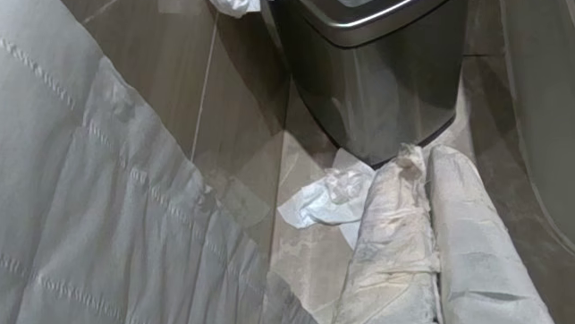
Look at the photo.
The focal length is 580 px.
Q: Where along the depth axis is pixel (10, 298), counting from the camera? Answer in millimeters. Digits only.
A: 167
Q: How far apart are pixel (373, 19) and pixel (400, 95) in real space, point to point? Answer in millimeters. Digits only.
A: 147
Q: Find the distance between pixel (274, 125) and the camera. Answer in millimeters. Digits only.
A: 814
Q: Which is further into the scene, pixel (400, 95) or pixel (517, 42)?
A: pixel (517, 42)
Q: Which of pixel (373, 19) and pixel (359, 137) is the camera farther from?
A: pixel (359, 137)
Q: At what distance from the camera does pixel (296, 59) appear? Answer in millimeters. Digits only.
A: 707
Q: what's the real distance pixel (296, 59) to pixel (517, 42)
Answer in millimeters. Digits only.
A: 314
